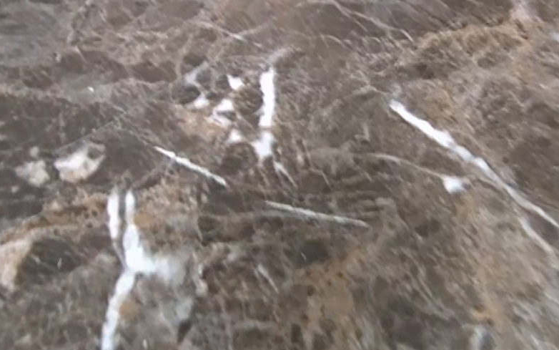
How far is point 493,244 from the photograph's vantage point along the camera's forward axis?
0.603 feet

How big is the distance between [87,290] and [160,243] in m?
0.03

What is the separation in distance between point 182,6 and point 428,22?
113mm

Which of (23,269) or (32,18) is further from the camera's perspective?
(32,18)

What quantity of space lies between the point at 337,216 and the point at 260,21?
8.9 cm

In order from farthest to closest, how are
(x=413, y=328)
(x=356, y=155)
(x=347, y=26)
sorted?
1. (x=347, y=26)
2. (x=356, y=155)
3. (x=413, y=328)

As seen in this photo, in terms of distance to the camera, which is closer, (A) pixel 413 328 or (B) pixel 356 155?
(A) pixel 413 328

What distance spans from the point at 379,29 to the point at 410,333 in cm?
12.3

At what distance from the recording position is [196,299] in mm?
178

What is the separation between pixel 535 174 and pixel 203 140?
0.457 ft

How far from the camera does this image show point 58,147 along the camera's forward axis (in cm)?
19.5

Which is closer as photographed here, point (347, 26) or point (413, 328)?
point (413, 328)

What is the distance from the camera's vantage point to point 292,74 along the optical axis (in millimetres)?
207

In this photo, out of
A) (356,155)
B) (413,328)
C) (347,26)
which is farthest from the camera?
(347,26)

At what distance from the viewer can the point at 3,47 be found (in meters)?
0.21

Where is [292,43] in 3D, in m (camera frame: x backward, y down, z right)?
(-0.212, -0.055, 0.007)

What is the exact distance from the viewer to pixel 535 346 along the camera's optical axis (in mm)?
172

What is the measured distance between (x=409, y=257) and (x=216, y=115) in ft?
0.30

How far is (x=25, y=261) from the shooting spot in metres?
0.18

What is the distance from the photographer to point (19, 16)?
0.21 m

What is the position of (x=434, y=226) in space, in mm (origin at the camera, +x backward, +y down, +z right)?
(-186, 19, 62)

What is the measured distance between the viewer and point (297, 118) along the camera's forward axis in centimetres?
20.0

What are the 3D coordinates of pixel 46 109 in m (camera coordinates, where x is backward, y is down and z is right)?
(-0.200, -0.025, -0.087)
